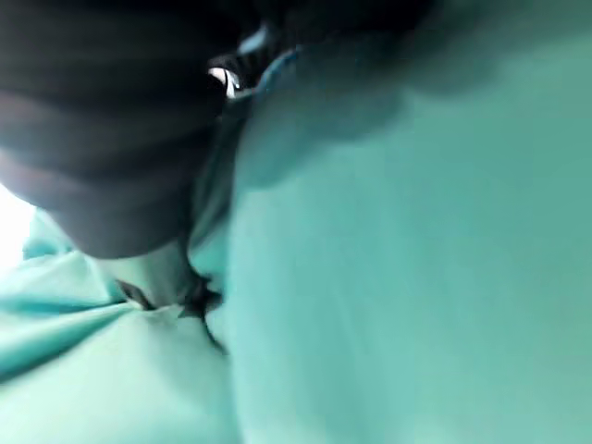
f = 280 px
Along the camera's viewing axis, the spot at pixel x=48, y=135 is 6.4 cm out.
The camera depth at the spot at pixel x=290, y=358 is 6.8 cm.
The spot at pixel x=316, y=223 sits 6.5 cm from the camera.
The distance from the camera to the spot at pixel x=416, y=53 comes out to 5.8 cm.
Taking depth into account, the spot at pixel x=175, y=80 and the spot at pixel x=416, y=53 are 5.3 cm apart.
